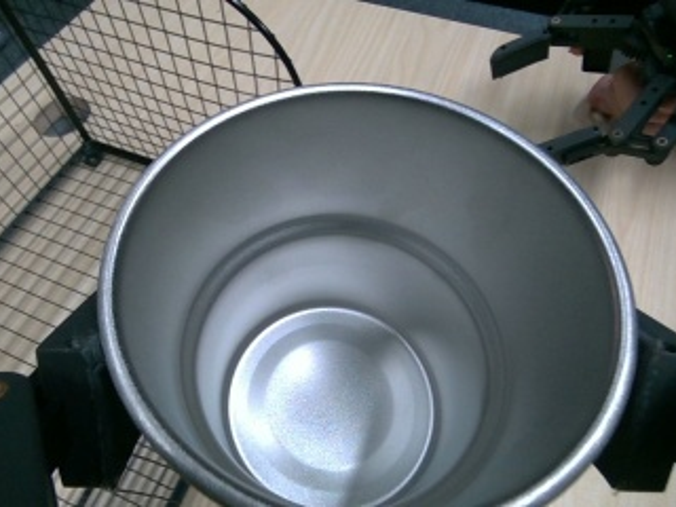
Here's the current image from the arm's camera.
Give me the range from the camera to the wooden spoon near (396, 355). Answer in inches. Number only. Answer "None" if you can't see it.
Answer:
None
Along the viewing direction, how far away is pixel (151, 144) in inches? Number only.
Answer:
14.6
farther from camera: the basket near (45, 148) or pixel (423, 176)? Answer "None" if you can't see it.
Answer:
basket near (45, 148)
